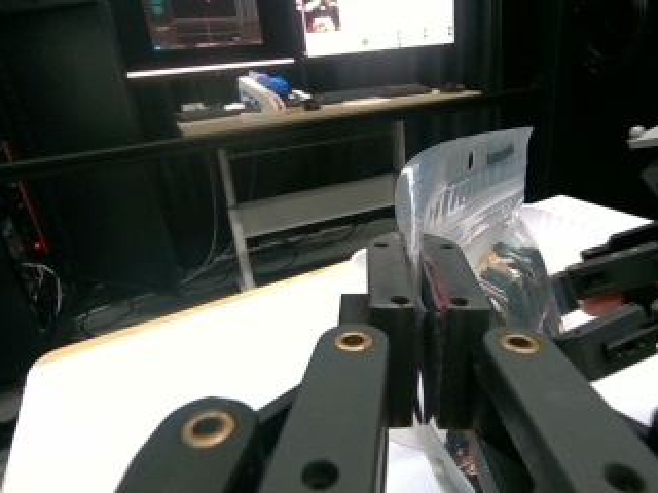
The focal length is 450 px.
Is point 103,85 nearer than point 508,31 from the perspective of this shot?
Yes

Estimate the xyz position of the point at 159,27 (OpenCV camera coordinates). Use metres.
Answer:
(-0.622, -0.809, 1.698)

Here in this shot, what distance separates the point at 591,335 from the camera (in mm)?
176

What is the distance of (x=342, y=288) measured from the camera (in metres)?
0.54

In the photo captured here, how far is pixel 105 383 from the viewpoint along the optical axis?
43.8 centimetres

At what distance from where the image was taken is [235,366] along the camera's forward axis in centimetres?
43.5

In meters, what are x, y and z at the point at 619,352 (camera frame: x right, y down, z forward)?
(0.122, 0.044, 0.176)

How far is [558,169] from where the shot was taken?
1535 mm

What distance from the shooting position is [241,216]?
1.80m

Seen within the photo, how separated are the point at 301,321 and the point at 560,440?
44.8cm

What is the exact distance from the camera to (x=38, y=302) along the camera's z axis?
1.70 meters

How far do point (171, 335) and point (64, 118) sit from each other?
1.45 metres

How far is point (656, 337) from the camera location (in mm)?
172

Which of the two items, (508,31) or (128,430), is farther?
(508,31)

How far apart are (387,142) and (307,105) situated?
78.9cm

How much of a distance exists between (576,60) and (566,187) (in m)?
0.44

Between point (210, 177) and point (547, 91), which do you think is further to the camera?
point (210, 177)

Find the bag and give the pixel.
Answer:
[469, 220]
